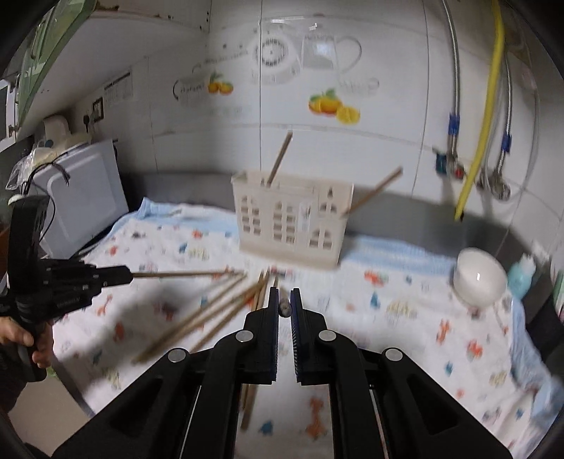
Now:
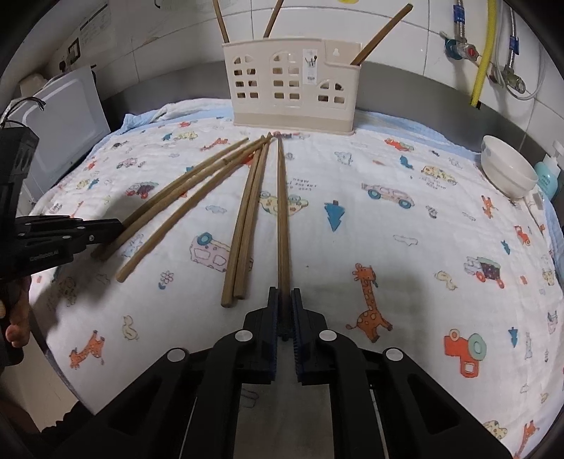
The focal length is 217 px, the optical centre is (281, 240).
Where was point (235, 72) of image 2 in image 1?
[242, 209]
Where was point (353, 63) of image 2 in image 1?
[341, 213]
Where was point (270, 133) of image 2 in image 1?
[268, 269]
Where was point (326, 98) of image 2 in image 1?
[316, 242]
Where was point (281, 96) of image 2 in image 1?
[279, 237]
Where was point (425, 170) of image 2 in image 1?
[391, 308]
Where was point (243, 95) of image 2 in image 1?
[248, 229]
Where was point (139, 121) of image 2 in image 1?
[156, 211]
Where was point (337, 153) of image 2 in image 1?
[318, 297]
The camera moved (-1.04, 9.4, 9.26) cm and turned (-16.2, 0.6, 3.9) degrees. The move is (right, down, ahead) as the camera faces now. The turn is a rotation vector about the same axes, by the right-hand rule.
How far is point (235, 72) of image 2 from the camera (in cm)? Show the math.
In image 1: (242, 209)
Lens distortion: too large to triangulate
Depth ≈ 24.0 cm
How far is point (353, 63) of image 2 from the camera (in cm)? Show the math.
In image 1: (341, 213)
Lens distortion: too large to triangulate
Depth ≈ 19.5 cm
